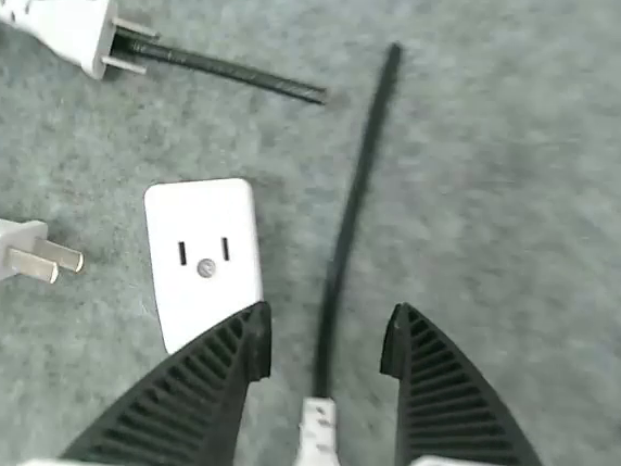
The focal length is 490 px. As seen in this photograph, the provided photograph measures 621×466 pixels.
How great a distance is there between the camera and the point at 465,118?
0.188m

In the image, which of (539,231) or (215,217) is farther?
(539,231)

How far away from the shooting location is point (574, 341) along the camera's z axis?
181 millimetres

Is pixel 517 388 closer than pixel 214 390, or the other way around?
pixel 214 390

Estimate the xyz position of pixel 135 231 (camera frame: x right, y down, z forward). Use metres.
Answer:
(-0.059, 0.000, 0.163)

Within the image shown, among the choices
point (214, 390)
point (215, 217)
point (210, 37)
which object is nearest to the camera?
point (214, 390)

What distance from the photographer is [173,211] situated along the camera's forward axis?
14.9 cm

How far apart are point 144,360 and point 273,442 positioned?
0.049 meters

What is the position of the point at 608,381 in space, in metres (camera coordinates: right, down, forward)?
(0.107, 0.054, 0.181)

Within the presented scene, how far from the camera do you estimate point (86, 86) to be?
168mm

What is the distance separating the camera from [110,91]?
169 millimetres

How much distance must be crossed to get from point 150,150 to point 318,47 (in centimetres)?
7.2

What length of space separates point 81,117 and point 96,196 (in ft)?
0.091

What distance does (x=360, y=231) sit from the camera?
0.175 metres

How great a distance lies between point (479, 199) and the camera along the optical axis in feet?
0.603

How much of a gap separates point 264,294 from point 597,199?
131mm

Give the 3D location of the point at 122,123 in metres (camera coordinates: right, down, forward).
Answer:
(-0.065, -0.038, 0.168)

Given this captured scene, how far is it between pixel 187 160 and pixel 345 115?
5.9cm

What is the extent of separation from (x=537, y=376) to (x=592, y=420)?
25 millimetres

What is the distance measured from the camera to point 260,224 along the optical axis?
170 mm

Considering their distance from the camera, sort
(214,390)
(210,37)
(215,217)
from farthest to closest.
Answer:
(210,37) → (215,217) → (214,390)

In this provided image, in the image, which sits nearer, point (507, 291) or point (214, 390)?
point (214, 390)

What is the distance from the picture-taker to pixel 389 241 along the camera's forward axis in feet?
0.578
